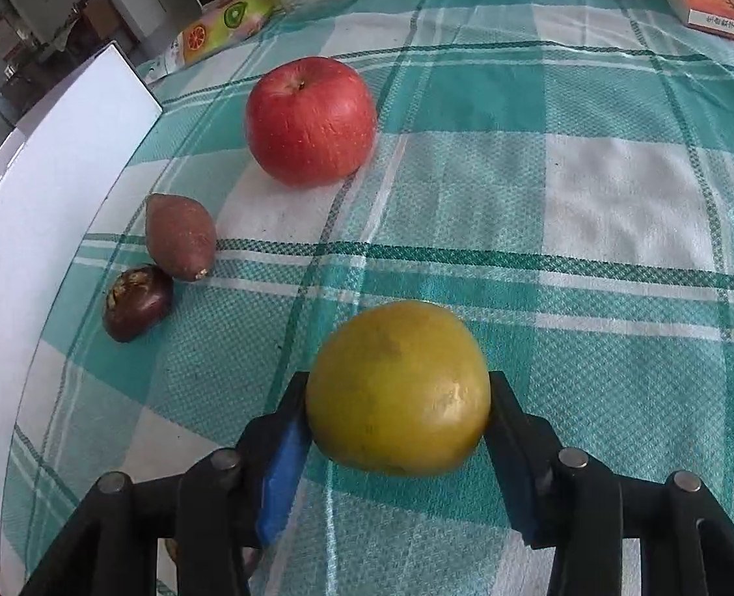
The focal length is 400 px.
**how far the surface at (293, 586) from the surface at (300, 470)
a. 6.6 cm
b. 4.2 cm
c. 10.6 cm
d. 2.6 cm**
a. 6.6 cm

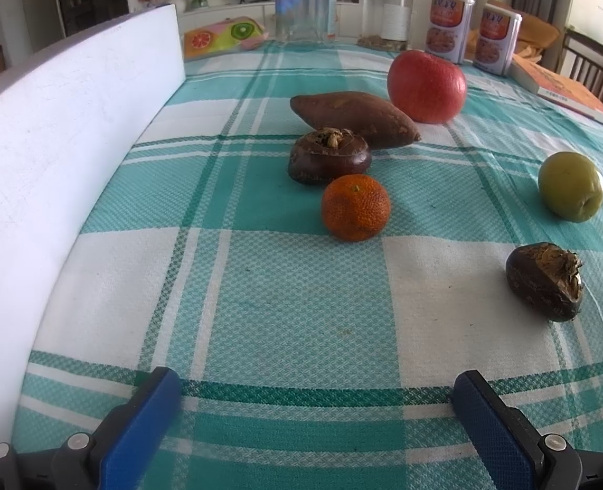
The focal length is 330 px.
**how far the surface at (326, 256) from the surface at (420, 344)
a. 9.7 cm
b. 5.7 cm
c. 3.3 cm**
b. 5.7 cm

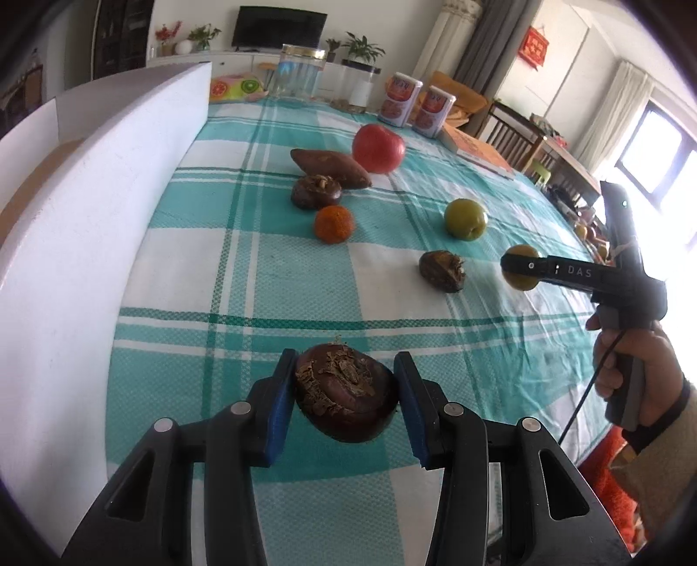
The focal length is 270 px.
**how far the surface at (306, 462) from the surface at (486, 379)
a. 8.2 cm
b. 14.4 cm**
b. 14.4 cm

